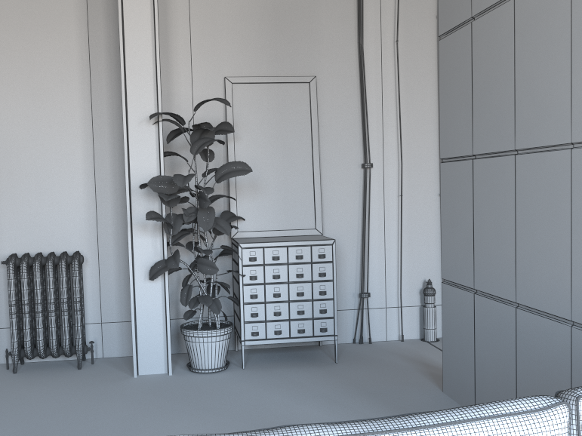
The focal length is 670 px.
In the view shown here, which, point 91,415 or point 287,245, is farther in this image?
point 287,245

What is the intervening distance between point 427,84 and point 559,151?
3.16 meters

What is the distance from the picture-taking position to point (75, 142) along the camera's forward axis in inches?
225

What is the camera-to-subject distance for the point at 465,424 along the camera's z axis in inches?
59.8

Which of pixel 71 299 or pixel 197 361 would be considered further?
pixel 71 299

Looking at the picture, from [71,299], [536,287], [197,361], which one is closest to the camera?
[536,287]

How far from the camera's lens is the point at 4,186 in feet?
18.5

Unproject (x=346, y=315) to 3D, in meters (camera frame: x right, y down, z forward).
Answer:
(0.51, 0.90, 6.20)

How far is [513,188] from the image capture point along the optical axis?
3646 mm

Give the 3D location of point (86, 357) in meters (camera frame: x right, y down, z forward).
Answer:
(-1.80, 1.23, 5.81)

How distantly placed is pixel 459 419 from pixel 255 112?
4662mm

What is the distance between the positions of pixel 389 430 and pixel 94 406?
3.48 meters

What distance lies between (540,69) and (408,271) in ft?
10.4

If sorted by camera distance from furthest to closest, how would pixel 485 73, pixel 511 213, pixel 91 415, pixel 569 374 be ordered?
pixel 91 415 > pixel 485 73 > pixel 511 213 > pixel 569 374

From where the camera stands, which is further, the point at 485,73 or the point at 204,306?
the point at 204,306

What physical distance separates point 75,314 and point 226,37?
2.72m

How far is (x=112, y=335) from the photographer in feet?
19.1

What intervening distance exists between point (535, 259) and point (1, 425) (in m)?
3.34

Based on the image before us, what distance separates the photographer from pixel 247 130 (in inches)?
233

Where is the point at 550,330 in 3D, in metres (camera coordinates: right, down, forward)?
(1.27, 0.55, 3.33)

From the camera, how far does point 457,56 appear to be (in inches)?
169

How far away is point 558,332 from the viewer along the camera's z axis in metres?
3.26

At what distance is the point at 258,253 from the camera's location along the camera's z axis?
17.6ft
